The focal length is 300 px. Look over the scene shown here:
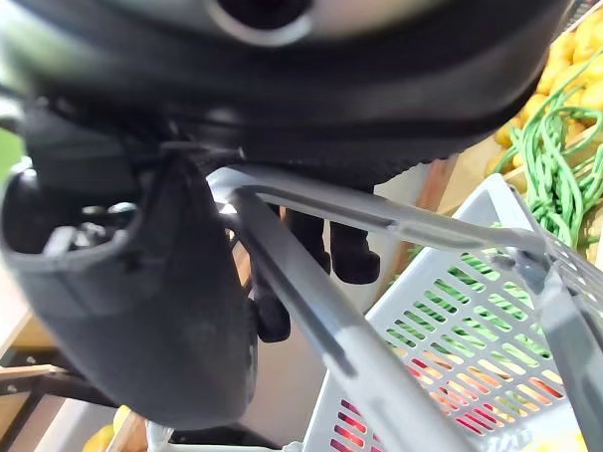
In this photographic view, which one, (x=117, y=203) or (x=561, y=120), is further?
(x=561, y=120)

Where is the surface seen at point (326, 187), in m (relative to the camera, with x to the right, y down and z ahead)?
(0.007, -0.011, 0.086)

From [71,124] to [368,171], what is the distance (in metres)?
0.07

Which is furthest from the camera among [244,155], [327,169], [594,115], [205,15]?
[594,115]

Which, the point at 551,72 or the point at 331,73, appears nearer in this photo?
the point at 331,73

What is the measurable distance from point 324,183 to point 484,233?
0.233 ft

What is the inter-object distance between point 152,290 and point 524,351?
0.978 ft

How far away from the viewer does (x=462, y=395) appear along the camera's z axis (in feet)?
0.89

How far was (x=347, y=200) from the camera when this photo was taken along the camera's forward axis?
89 mm

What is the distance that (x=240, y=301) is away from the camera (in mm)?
77

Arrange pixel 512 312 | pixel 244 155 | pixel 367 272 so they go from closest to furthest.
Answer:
pixel 244 155, pixel 367 272, pixel 512 312

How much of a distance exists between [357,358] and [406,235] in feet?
0.17

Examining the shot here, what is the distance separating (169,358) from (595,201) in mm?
553

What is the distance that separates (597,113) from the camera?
451 mm

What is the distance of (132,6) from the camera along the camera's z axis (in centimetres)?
3.7

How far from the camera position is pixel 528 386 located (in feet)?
0.81

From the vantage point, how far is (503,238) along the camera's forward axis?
0.391ft

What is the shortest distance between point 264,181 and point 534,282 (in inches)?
4.64

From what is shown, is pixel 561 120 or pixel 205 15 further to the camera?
pixel 561 120

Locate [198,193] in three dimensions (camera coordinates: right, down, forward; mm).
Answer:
(-20, -6, 60)

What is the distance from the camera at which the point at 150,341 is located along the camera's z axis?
56 millimetres

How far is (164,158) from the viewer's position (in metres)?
0.05

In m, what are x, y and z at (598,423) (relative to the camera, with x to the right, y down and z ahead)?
(0.075, 0.050, 0.071)
